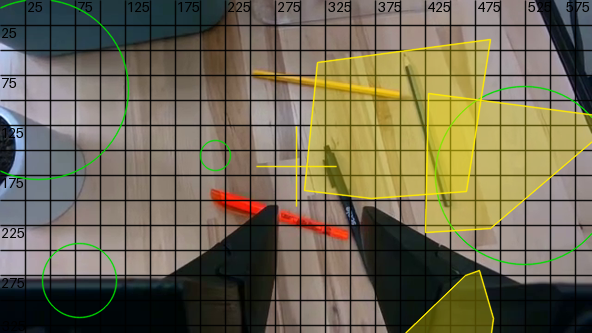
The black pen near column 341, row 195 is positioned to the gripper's right.
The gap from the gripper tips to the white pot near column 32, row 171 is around 0.257 m.
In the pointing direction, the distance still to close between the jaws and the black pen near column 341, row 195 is 0.172 m.
